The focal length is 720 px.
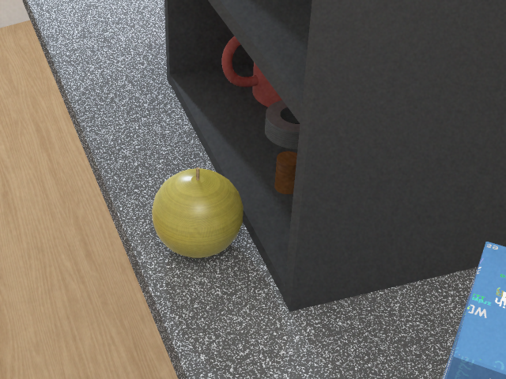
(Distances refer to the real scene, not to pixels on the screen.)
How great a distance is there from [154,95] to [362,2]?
1.318 feet

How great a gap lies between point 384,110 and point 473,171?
0.101 m

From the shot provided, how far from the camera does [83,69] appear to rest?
31.13 inches

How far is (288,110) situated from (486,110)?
0.253m

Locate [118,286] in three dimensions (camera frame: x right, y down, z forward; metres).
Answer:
(-0.324, 0.233, 1.732)

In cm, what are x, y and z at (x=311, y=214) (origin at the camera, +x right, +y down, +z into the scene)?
(3.8, 1.6, 46.7)

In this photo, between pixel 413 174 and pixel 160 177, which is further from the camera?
pixel 160 177

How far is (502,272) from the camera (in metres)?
0.282

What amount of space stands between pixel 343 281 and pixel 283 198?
11.0 cm

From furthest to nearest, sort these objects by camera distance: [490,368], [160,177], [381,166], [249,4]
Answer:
[160,177] → [249,4] → [381,166] → [490,368]

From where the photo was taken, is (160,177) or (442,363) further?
(160,177)

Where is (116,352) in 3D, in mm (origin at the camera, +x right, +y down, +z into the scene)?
(-297, 356, 1572)

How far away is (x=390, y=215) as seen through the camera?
49.4 centimetres

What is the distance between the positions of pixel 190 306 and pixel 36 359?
3.764 feet

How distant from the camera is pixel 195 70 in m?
0.772

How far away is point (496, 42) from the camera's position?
0.434 meters

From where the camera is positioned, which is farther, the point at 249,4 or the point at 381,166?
the point at 249,4

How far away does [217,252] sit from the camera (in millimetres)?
543

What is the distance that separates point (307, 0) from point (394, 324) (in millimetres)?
253

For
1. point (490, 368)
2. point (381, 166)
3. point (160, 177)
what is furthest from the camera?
point (160, 177)

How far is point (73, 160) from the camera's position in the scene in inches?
84.04

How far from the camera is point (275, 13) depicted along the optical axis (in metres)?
0.534

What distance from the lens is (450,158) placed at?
480 mm
